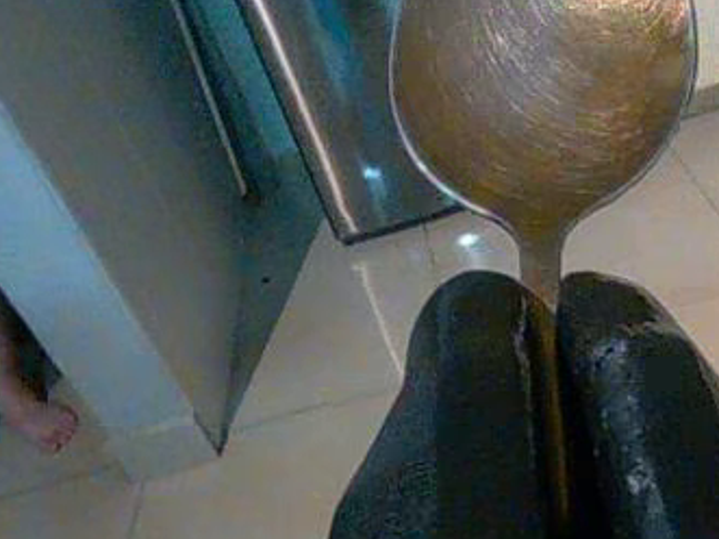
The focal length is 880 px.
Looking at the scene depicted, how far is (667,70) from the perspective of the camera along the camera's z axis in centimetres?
11.7

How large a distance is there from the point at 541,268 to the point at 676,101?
30 mm

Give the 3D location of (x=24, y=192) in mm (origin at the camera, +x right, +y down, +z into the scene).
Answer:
(-391, -92, 1092)

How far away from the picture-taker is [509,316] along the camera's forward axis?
0.276 ft

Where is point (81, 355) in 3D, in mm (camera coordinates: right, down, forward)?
(-361, 113, 1213)

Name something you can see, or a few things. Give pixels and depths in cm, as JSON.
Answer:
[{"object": "spoon", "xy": [541, 35], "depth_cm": 11.9}]

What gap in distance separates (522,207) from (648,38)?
0.030m

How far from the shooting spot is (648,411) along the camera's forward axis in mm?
66

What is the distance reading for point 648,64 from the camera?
116 millimetres

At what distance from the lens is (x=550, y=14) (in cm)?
11.9

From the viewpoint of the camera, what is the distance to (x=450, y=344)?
3.08 inches

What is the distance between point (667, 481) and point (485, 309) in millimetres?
29

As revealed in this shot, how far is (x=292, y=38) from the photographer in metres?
1.333

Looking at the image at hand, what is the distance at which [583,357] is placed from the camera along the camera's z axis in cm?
7.8
